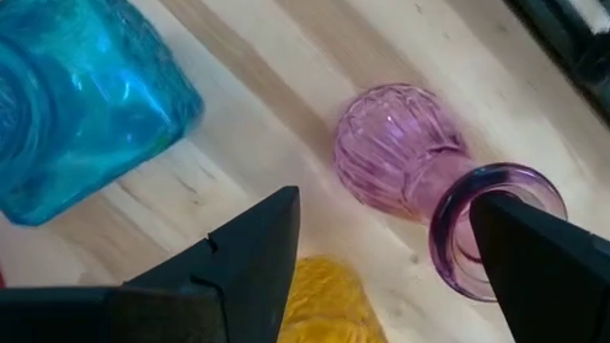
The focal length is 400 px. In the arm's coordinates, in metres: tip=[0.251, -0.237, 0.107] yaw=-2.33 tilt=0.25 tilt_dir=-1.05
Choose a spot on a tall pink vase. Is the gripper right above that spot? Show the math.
Tall pink vase: at (396, 151)
Spot straight below the gripper: (362, 145)
Offset right in the picture ≈ 0.017 m
Offset up in the picture ≈ -0.003 m
Picture right, in the arm's axes = (cos(yaw), sin(yaw)) = (cos(-2.33), sin(-2.33)) = (-0.688, -0.725)
Picture up, in the arm's axes = (-sin(yaw), cos(yaw)) = (0.725, -0.688)
Move = offset right × picture right + offset up × picture up = 0.017 × (-0.688, -0.725) + (-0.003) × (0.725, -0.688) = (-0.014, -0.010) m
New position = tip + move = (0.251, -0.237) + (-0.014, -0.010) = (0.237, -0.247) m
Distance to move = √((-0.014)² + (-0.010)²) = 0.017 m
Lined up (within 0.02 m)? 0.017 < 0.02, so yes
